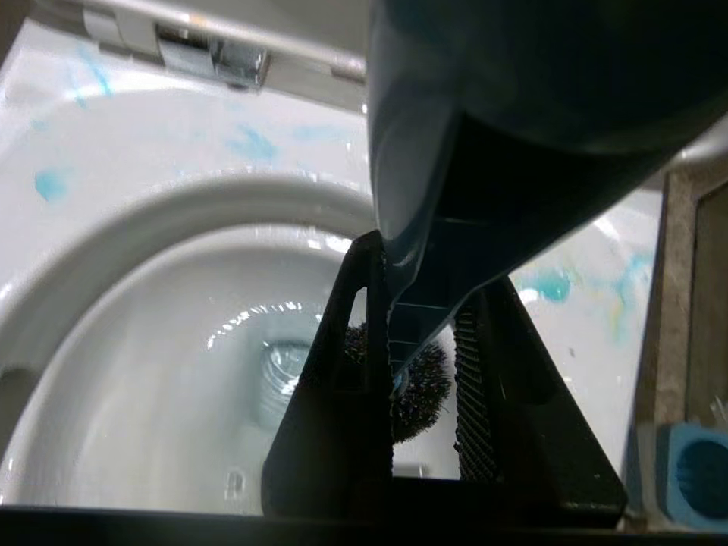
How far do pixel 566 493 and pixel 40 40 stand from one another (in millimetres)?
354

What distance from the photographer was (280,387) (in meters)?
0.440

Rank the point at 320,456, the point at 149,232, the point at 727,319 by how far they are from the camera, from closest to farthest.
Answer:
the point at 320,456
the point at 149,232
the point at 727,319

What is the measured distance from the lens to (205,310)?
36.8 cm

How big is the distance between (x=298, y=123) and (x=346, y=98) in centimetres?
3.2

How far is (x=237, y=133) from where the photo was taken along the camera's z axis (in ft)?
0.933

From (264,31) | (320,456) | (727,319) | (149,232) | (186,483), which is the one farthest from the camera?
(727,319)

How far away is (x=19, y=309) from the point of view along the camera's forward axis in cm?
25.0

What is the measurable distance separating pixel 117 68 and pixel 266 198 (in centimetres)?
11.4

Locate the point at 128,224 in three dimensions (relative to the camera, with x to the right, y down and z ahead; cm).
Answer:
(-13.2, -2.8, 27.3)

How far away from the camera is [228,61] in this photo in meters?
0.278

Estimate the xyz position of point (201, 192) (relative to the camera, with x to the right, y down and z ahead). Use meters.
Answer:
(-0.094, -0.047, 0.280)

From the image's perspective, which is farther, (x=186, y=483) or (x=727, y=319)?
(x=727, y=319)

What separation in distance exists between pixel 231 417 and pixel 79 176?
228mm

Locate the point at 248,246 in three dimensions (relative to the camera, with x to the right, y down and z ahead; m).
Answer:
(-0.081, -0.019, 0.341)

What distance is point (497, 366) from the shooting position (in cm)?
8.6

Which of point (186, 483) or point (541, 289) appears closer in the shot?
point (541, 289)

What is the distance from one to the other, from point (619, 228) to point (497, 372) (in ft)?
0.823

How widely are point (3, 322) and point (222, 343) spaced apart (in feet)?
0.553

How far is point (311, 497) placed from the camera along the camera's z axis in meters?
0.067

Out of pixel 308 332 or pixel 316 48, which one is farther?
pixel 308 332

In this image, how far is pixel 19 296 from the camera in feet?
0.810

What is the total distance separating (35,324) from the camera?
0.870 feet
